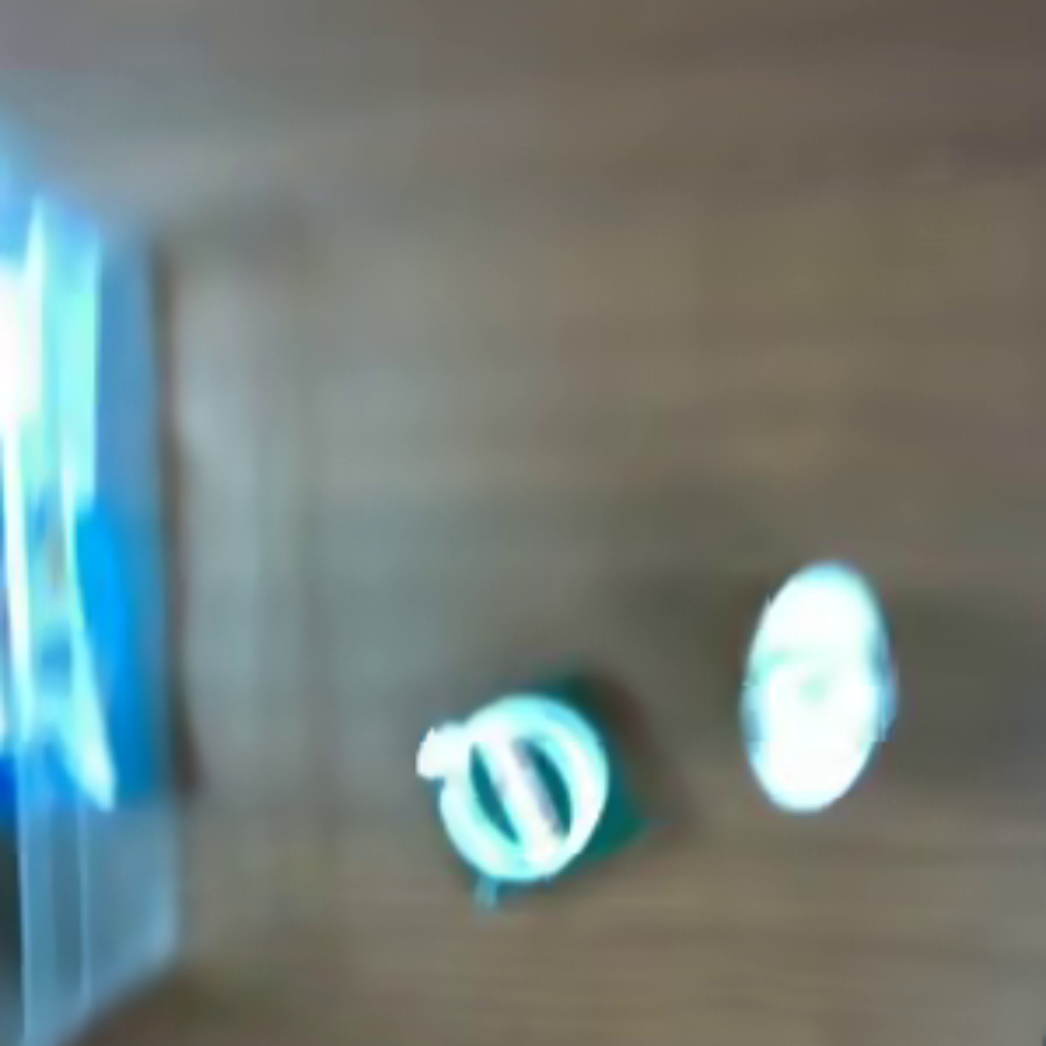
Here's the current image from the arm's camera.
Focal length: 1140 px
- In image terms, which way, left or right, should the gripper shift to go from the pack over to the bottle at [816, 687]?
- right
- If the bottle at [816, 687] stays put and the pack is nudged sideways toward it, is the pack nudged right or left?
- right
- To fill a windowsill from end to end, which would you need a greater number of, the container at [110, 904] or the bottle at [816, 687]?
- the bottle
